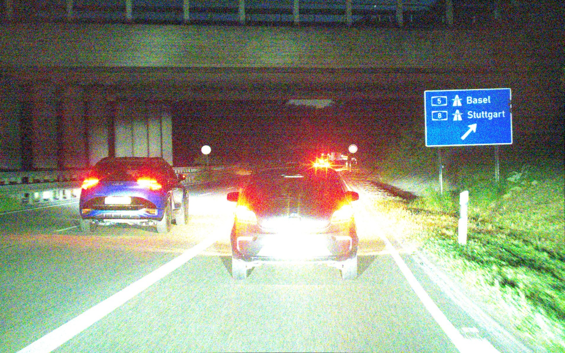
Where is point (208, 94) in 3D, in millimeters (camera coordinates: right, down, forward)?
(-4148, -4488, 57914)

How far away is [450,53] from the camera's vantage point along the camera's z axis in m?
37.1

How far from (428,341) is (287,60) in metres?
27.6

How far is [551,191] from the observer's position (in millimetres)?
27078

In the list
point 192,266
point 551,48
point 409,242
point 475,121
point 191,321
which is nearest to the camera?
point 191,321

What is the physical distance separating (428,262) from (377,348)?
6866 millimetres

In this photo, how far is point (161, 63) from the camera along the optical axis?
115 feet

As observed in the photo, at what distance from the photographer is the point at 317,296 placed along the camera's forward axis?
1140cm

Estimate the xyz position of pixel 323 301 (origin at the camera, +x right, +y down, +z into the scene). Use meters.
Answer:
(0.47, 1.39, 10.96)

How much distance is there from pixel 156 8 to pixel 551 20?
1562 cm

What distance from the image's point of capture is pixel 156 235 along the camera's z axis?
20.2 metres

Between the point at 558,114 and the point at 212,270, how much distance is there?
18607 millimetres

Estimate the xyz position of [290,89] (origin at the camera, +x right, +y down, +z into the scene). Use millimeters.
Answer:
(582, -4805, 58749)

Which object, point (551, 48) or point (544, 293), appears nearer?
point (544, 293)

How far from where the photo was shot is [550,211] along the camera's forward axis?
24089 mm

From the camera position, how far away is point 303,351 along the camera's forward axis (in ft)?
26.8

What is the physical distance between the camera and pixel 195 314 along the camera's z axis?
32.9 feet

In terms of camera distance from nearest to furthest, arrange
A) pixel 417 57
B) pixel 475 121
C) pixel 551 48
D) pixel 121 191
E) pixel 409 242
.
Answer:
pixel 409 242 → pixel 121 191 → pixel 551 48 → pixel 475 121 → pixel 417 57

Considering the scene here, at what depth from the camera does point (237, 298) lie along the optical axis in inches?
441

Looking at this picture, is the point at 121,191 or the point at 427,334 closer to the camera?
the point at 427,334

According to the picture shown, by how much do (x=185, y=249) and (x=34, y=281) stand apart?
484cm

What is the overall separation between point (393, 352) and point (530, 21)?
21263 mm

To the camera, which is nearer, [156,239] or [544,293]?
[544,293]
